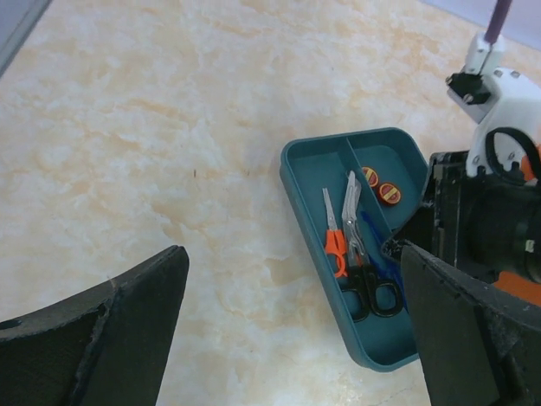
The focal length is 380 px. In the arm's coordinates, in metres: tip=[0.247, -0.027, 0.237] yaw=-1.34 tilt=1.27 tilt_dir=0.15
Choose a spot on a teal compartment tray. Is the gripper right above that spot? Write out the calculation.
Teal compartment tray: at (318, 159)
Where the gripper would land: (235, 316)
Offset right in the image ≈ 0.075 m
Offset up in the image ≈ 0.159 m
Image right, in the arm's axes = (cos(yaw), sin(yaw)) = (cos(-1.34), sin(-1.34)) = (0.229, -0.973)
Image up, in the arm's axes = (-sin(yaw), cos(yaw)) = (0.973, 0.229)
Move = offset right * image right + offset up * image up = 0.075 * (0.229, -0.973) + 0.159 * (0.973, 0.229) = (0.172, -0.037) m
Target = tip + move = (0.247, -0.027) + (0.172, -0.037) = (0.419, -0.064) m
Length of the move = sqrt(0.172^2 + (-0.037)^2) = 0.176 m
Lined up (within 0.02 m)? 0.176 >= 0.02, so no
